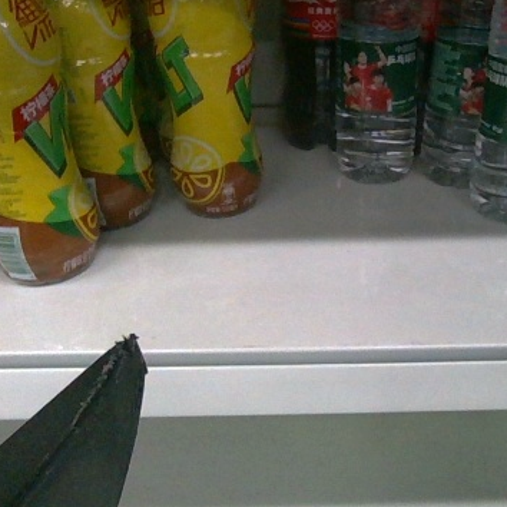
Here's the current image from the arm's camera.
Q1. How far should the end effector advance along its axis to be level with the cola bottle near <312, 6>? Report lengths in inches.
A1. 16.2 inches

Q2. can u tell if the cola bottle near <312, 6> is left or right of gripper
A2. Left

